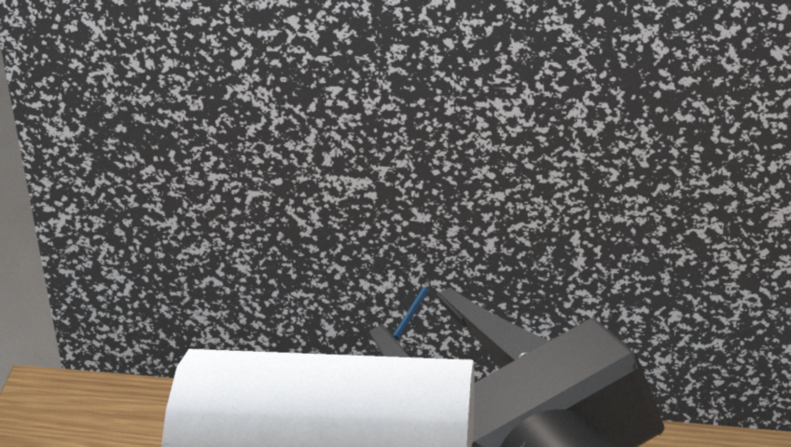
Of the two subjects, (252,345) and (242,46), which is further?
(252,345)

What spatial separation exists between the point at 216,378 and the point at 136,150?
0.699 meters

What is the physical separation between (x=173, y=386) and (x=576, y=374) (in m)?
0.239

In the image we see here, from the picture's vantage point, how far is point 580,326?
2.113 feet

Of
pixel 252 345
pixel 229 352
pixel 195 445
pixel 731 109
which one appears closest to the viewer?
pixel 195 445

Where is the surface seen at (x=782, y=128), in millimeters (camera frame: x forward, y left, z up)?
(1014, -230, 56)

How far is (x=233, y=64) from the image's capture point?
3.422 feet

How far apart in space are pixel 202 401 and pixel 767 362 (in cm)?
77.9

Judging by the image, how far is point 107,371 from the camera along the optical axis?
1222 millimetres

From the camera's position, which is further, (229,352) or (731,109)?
(731,109)

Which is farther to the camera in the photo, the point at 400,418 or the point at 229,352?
the point at 229,352

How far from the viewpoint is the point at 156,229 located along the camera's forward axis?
1134 millimetres

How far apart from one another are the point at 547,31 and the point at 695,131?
0.112 m

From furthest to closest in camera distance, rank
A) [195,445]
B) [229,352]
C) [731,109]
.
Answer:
[731,109]
[229,352]
[195,445]

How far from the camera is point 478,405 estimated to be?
0.625 metres

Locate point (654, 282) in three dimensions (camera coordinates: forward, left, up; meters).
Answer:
(1.100, -0.167, -0.038)

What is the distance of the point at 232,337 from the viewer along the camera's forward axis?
1.184m

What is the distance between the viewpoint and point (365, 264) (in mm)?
1126

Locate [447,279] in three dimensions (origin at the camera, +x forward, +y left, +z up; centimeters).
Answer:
(112.4, -3.4, -3.7)

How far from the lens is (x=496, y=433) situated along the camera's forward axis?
60.7 cm

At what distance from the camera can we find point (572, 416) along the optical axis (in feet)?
1.971

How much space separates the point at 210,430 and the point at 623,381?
9.73 inches
